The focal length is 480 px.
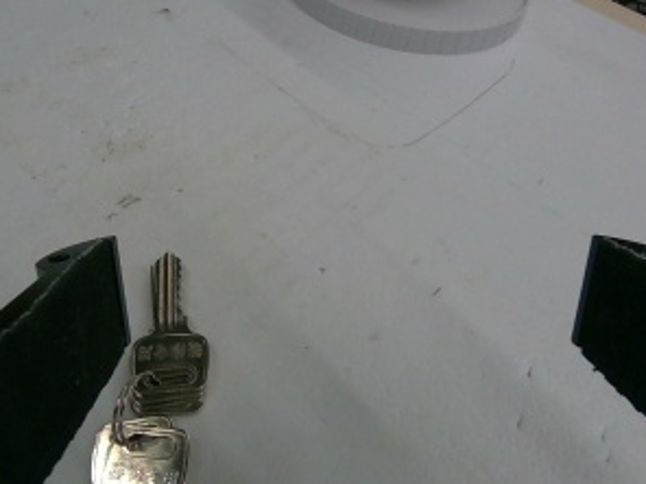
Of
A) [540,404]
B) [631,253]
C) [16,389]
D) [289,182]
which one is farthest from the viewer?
[289,182]

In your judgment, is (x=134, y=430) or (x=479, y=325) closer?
(x=134, y=430)

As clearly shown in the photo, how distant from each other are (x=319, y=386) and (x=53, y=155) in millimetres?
149

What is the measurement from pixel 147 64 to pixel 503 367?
21.9 centimetres

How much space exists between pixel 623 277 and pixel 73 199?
18.5 cm

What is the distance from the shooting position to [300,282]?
0.589 feet

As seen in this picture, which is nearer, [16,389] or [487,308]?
[16,389]

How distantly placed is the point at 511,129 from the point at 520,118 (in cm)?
1.3

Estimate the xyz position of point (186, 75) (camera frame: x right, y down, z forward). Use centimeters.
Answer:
(-7.1, -8.7, 24.1)

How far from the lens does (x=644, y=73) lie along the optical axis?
302 mm

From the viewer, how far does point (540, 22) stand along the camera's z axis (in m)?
0.32

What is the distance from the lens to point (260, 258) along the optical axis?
183 mm

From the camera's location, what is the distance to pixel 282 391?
6.10 inches

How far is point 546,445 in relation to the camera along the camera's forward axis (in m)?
0.16

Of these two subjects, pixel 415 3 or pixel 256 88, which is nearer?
pixel 256 88

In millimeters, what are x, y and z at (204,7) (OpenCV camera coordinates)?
(-72, -142, 280)

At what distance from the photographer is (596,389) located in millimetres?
172

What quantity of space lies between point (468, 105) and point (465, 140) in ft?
0.10

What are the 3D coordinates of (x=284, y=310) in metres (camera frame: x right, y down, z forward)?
(-0.014, 0.025, 0.172)

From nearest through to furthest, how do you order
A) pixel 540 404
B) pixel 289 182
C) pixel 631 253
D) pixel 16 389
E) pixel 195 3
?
pixel 16 389 → pixel 631 253 → pixel 540 404 → pixel 289 182 → pixel 195 3

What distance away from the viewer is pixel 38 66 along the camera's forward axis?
230mm

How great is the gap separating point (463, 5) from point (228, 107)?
0.17m

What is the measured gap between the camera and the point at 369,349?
16.8 centimetres
